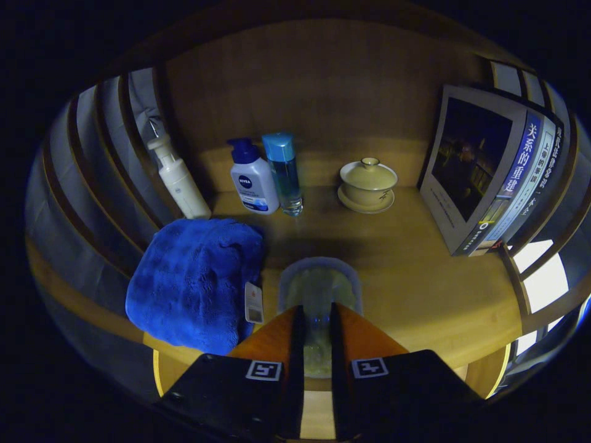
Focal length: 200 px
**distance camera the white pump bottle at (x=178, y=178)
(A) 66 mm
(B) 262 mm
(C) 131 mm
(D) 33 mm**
B

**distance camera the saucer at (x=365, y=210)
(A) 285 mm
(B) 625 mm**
A

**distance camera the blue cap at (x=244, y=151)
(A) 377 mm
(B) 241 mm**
B

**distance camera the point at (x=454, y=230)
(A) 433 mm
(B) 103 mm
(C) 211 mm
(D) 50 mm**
C

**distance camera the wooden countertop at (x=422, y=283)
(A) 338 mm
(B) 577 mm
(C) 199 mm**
C

